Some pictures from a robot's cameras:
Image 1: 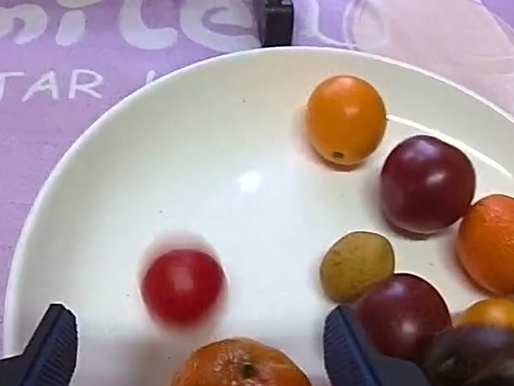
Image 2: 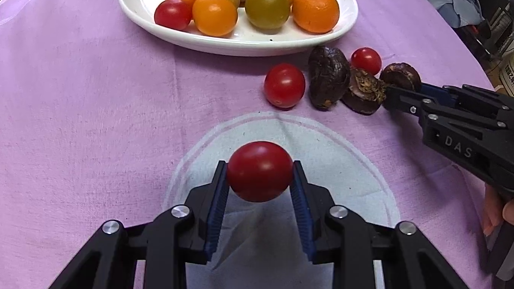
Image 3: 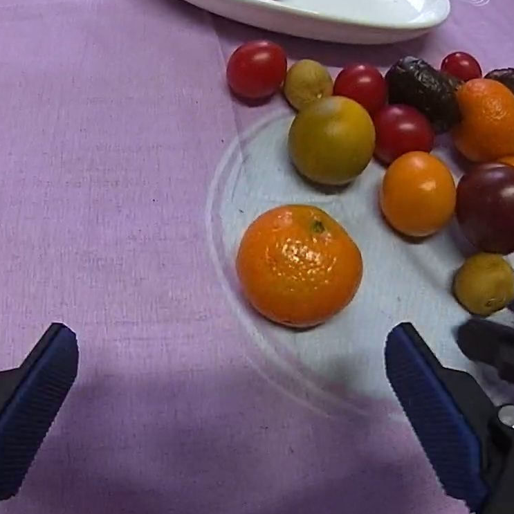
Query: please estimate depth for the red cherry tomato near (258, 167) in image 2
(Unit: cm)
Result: 10.3 centimetres
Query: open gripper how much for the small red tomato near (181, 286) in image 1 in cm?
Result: 2.9 centimetres
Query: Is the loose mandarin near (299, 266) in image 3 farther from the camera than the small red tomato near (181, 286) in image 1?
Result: no
